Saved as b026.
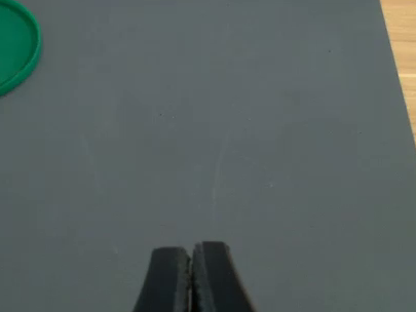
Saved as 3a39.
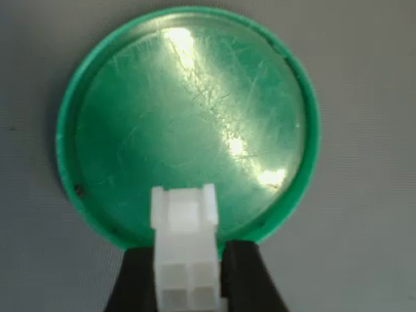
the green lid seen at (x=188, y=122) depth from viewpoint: 20.3 cm
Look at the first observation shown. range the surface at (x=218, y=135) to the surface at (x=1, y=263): 13.7 cm
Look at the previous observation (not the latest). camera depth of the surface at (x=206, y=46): 39.4 cm
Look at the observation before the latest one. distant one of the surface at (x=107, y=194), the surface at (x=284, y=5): the surface at (x=284, y=5)
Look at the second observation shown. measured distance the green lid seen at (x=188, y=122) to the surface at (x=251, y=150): 2.4 cm
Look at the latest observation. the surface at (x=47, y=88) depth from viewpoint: 19.3 cm
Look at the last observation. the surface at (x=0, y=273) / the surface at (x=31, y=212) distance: 2.3 cm
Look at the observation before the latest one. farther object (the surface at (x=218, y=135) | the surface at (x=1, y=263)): the surface at (x=218, y=135)
